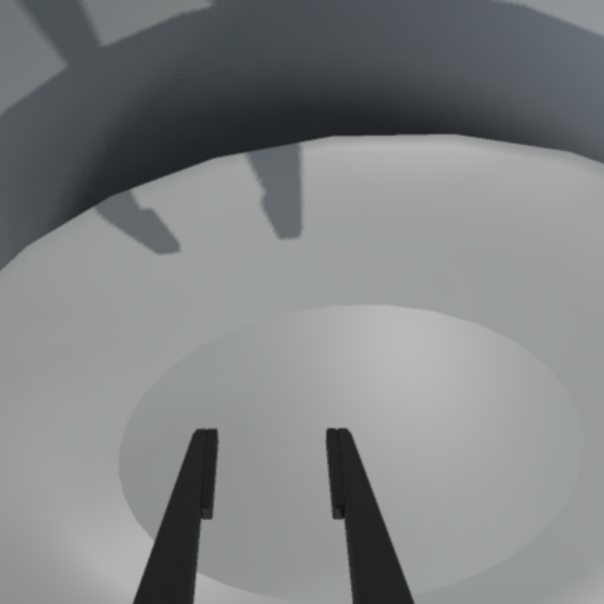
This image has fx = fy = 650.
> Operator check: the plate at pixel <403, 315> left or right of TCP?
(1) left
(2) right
(2)
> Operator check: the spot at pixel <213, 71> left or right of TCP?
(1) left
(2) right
(1)
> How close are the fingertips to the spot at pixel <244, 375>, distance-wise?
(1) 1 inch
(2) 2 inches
(2)
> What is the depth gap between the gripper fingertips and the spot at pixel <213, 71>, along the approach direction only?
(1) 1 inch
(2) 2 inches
(2)
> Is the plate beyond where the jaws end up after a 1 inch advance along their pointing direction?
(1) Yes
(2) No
(1)
